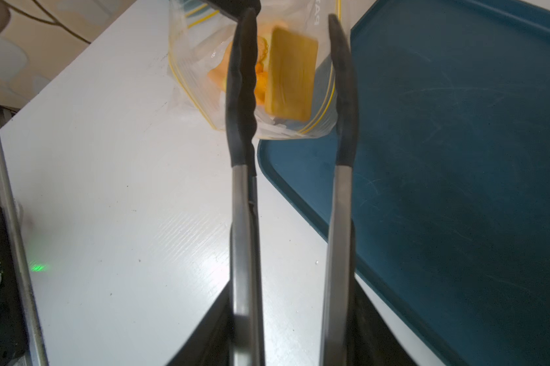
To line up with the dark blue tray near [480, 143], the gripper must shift right.
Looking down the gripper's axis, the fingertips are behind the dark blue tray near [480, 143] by 11.1 cm.
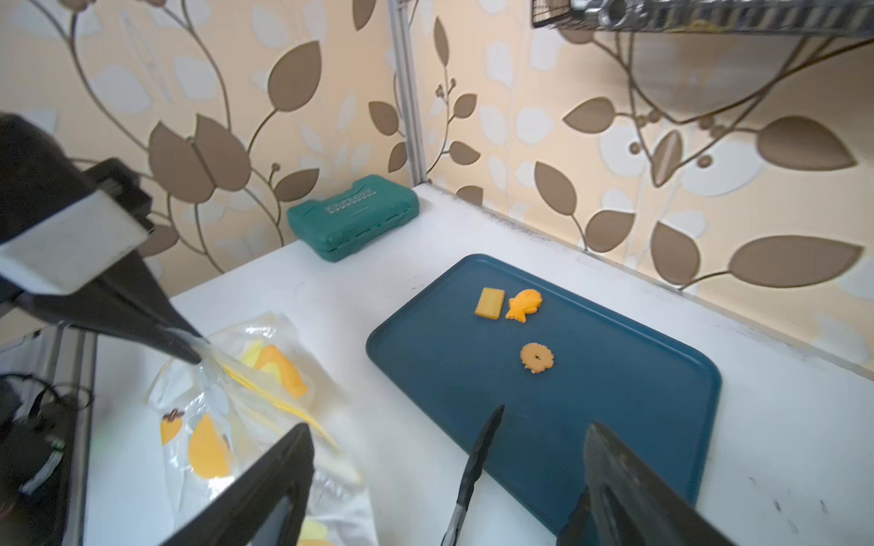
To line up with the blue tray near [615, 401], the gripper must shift right.
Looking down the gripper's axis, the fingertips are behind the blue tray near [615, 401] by 18.5 cm.
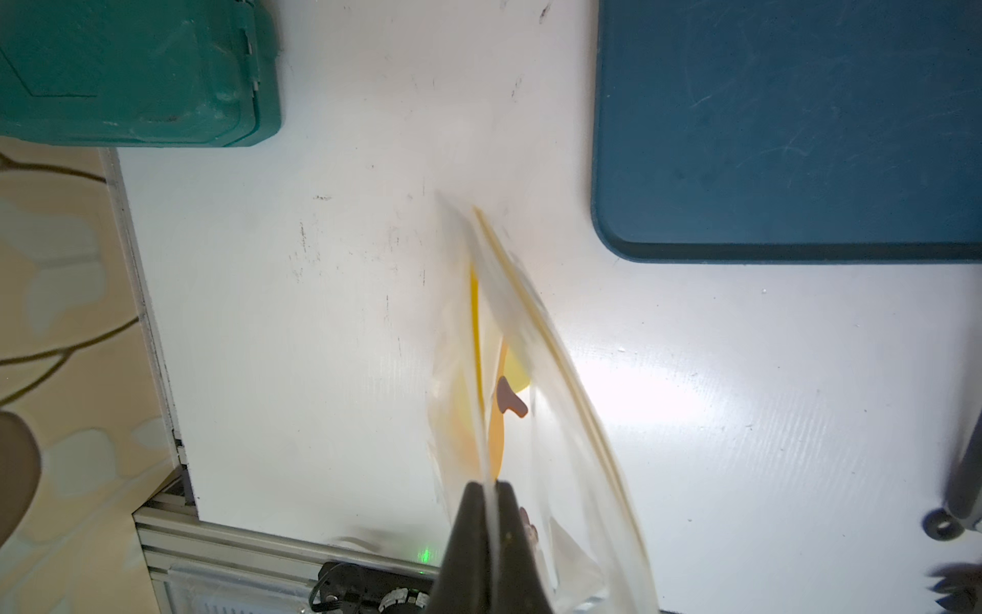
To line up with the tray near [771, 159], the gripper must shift right.
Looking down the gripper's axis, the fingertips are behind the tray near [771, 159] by 15.3 cm.
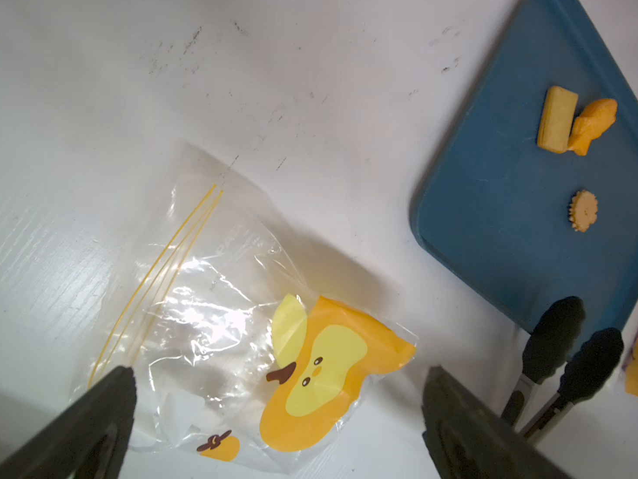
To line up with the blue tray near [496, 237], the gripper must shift right.
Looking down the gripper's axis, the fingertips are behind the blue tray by 19.1 cm.
